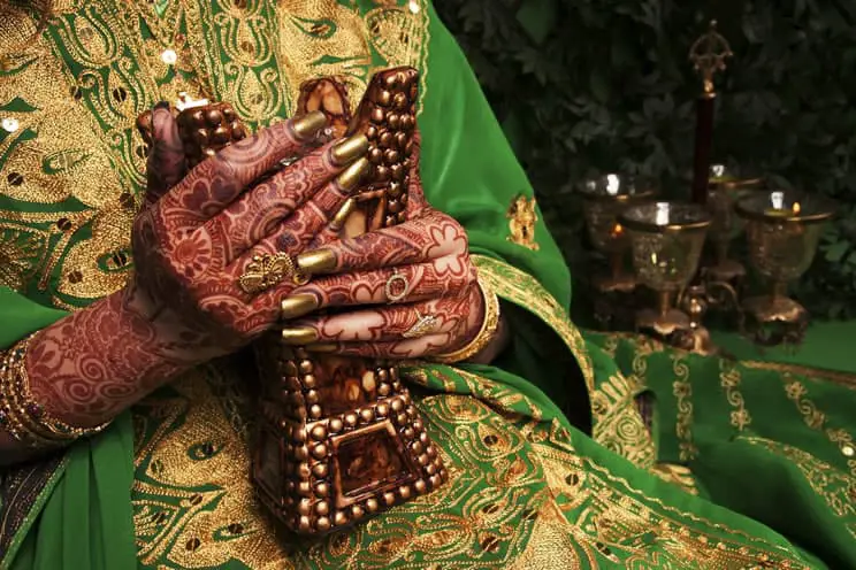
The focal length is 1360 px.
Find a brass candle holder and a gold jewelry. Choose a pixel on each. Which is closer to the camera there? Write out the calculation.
Brass candle holder: pixel (780, 259), depth ~ 136.8 cm
Gold jewelry: pixel (482, 332), depth ~ 92.6 cm
Comparison: 92.6 < 136.8
Closer to the camera: gold jewelry
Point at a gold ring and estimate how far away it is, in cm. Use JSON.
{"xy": [269, 272], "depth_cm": 75.8}
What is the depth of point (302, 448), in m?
0.805
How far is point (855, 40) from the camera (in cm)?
148.2
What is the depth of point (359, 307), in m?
0.805
